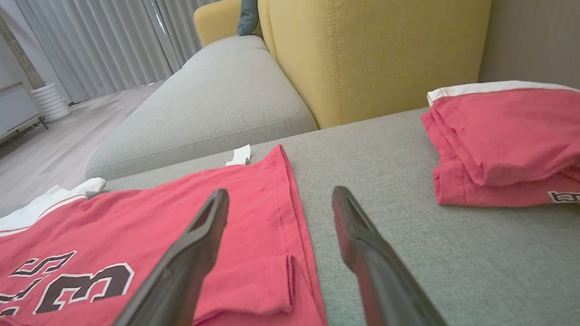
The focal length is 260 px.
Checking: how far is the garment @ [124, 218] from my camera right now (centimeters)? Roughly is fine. Roughly 26 cm from the viewpoint.
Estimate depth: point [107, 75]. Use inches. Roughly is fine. The depth is 134 in.
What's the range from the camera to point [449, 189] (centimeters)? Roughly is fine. 21 cm, roughly.
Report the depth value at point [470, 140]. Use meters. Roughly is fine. It's about 0.22 m away.
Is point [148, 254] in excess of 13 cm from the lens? yes
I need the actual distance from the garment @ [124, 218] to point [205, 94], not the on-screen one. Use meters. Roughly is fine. Looks like 0.54 m.
